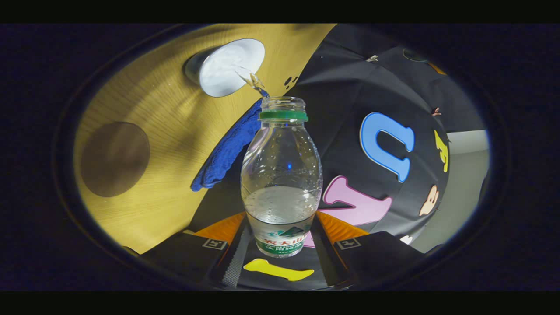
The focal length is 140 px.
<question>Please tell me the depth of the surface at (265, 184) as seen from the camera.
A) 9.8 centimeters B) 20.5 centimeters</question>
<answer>A) 9.8 centimeters</answer>
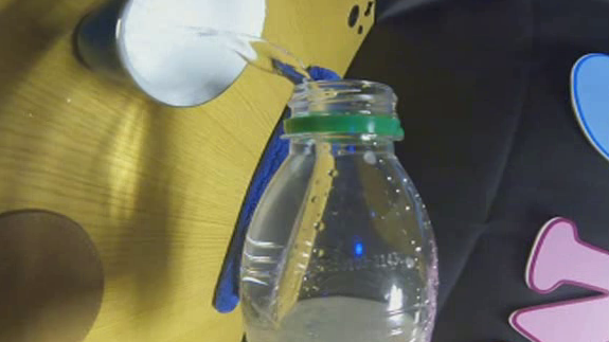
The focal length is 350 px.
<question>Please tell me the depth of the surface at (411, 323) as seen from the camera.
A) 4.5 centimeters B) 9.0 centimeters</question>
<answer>B) 9.0 centimeters</answer>
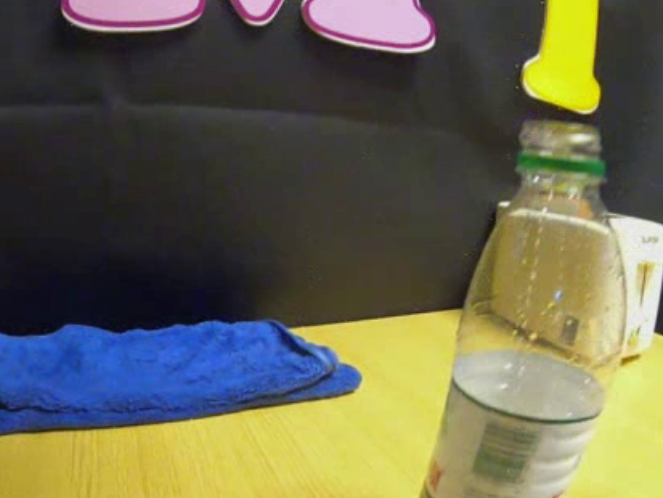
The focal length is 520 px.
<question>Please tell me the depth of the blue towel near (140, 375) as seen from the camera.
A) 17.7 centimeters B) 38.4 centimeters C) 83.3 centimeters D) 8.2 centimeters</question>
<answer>B) 38.4 centimeters</answer>
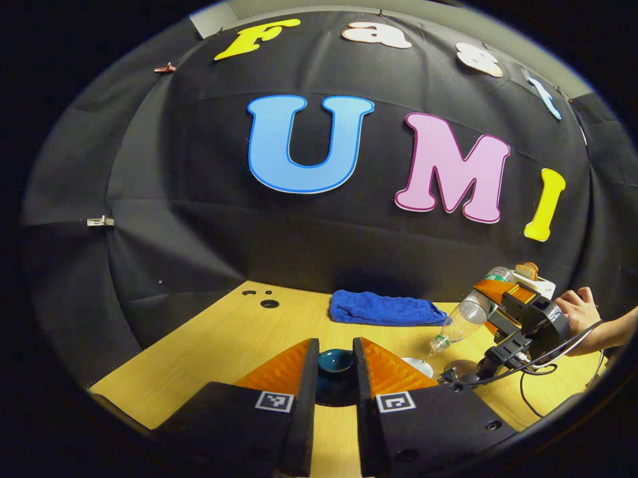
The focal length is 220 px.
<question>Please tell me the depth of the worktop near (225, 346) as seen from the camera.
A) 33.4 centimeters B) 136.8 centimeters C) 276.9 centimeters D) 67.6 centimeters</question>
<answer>A) 33.4 centimeters</answer>
